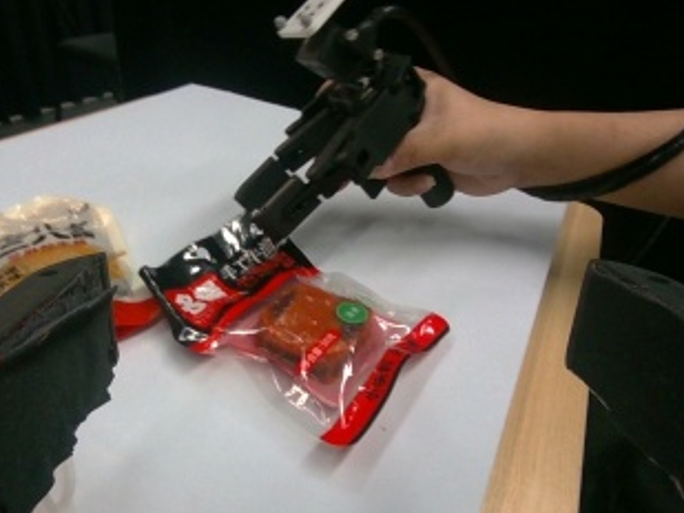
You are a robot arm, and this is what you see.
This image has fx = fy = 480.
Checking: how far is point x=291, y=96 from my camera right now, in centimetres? 133.1 cm from the camera.
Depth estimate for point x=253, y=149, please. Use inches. Roughly 19.4 in from the viewpoint.
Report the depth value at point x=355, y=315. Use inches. About 10.2 in.
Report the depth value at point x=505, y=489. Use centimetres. It's about 23.3 cm away.
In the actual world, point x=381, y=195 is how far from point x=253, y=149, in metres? roughly 0.150 m
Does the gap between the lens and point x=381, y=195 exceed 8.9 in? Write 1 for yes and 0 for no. 1
